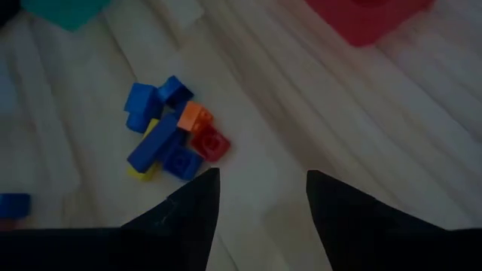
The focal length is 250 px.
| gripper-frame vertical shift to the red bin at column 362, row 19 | up 78 mm |
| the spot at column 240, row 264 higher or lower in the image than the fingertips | lower |
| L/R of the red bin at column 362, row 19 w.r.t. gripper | right |
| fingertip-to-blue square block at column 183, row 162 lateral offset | left 76 mm |
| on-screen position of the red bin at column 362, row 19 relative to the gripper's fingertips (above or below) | above |
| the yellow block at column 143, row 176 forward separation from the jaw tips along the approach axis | 158 mm |
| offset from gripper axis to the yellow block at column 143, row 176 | left 129 mm; down 90 mm |
